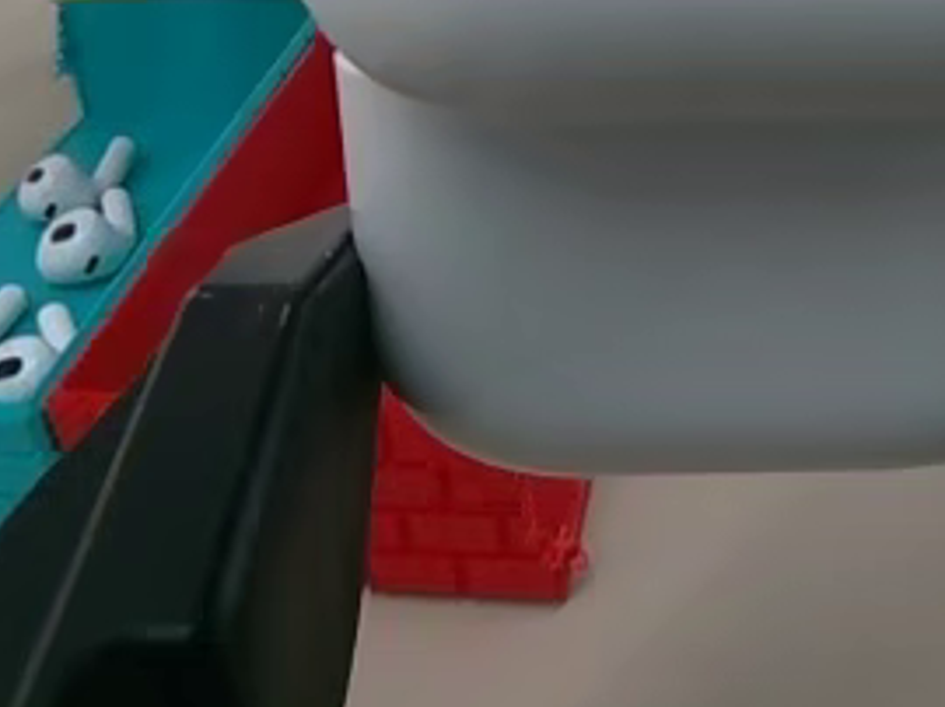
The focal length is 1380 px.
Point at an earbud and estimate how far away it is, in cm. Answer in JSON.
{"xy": [54, 187], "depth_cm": 29.3}
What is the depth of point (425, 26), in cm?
7.1
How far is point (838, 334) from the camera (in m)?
0.086
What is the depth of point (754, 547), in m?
0.201
